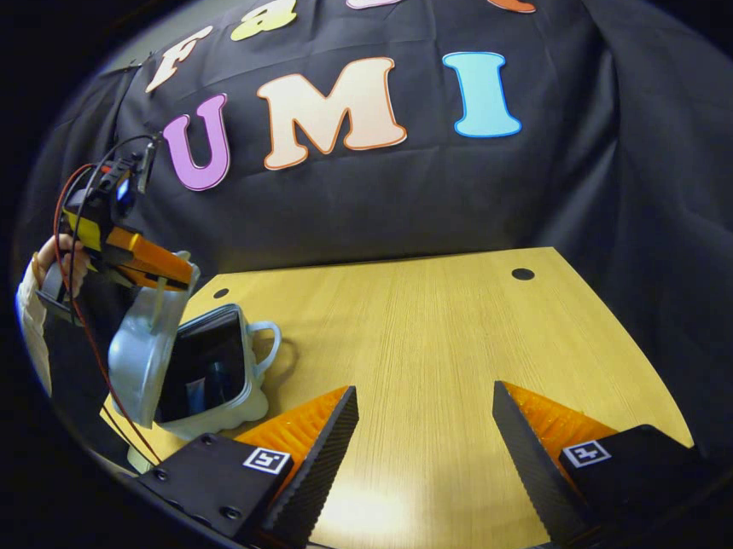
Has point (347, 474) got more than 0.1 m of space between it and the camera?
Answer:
Yep.
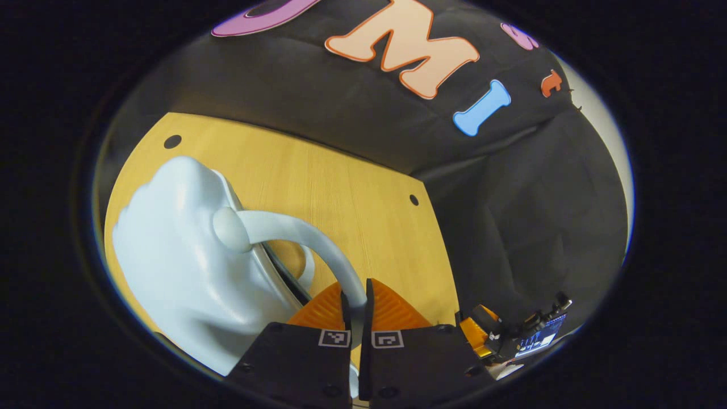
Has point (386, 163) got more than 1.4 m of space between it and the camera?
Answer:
Nope.
